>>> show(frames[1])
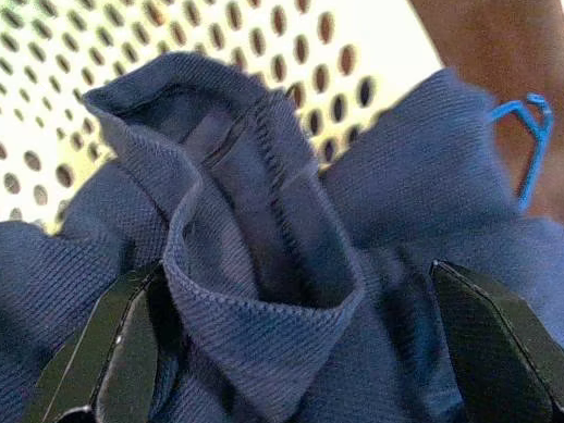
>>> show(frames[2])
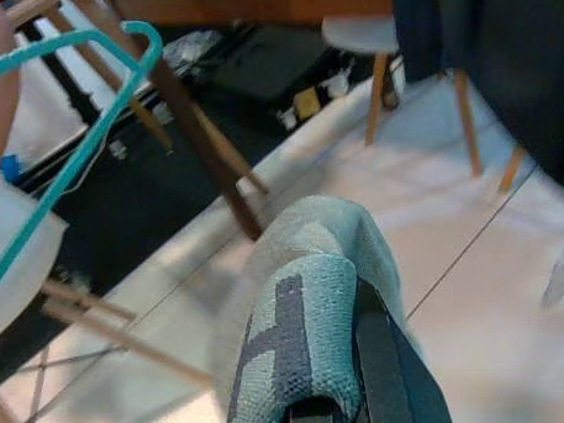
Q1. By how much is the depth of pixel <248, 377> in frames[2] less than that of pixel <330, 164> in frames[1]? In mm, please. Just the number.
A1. 56

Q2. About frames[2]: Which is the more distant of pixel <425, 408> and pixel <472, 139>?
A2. pixel <472, 139>

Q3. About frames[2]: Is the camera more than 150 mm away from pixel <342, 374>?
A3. Nope.

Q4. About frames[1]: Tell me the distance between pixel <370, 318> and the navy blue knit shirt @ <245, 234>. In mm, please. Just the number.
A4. 38

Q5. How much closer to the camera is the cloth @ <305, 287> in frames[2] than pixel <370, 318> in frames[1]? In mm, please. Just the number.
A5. 20

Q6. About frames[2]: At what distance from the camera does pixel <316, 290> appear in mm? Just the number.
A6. 78

